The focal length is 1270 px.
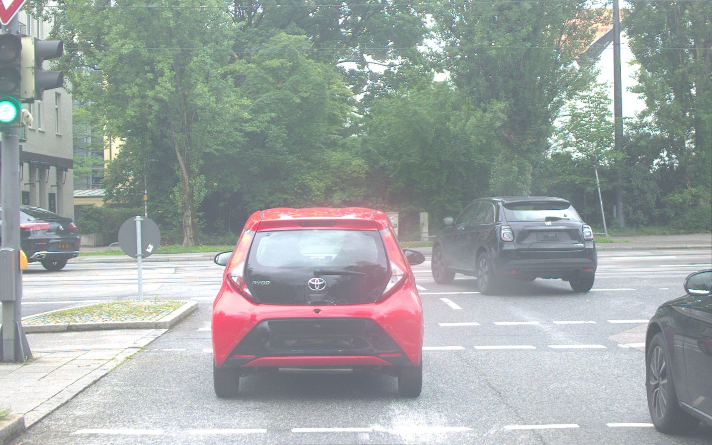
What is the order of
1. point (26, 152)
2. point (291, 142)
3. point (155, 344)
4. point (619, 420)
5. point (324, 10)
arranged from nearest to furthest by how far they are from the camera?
point (619, 420)
point (155, 344)
point (291, 142)
point (26, 152)
point (324, 10)

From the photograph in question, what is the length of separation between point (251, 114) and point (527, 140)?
11.2 m

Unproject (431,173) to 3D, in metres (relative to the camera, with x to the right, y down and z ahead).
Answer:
(3.03, -1.72, 49.61)

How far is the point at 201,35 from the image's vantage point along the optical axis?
136 ft

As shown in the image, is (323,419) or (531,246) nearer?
(323,419)

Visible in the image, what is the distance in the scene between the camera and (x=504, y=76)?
49789 millimetres

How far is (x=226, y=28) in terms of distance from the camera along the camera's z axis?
140 ft

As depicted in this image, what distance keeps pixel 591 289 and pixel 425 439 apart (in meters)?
12.0

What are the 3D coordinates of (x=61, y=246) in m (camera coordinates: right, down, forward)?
(-6.62, 0.65, 28.74)

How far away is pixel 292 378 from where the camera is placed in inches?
372

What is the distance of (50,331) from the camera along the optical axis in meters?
14.9

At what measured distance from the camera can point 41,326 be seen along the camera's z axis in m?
15.0

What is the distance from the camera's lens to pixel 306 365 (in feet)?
29.8

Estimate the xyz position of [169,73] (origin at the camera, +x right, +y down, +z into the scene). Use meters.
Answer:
(-7.02, -5.47, 48.40)

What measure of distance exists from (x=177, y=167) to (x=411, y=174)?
9180mm

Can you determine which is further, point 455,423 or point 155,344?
point 155,344

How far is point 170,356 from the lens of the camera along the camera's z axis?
12.4m

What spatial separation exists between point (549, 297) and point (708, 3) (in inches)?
1254

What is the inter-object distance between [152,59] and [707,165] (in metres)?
22.0

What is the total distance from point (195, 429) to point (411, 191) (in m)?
42.9

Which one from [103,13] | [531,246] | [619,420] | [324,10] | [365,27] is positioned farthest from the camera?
[365,27]

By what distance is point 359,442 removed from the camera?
27.0 ft
